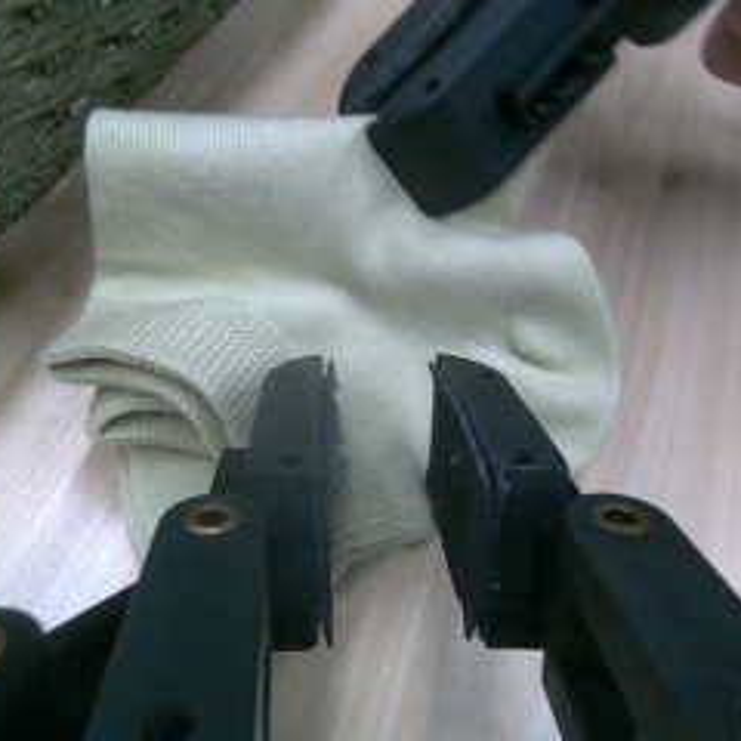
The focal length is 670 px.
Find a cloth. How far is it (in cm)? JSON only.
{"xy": [276, 257], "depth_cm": 9.7}
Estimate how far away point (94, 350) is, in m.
0.092
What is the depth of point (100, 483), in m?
0.121
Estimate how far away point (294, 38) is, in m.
0.210
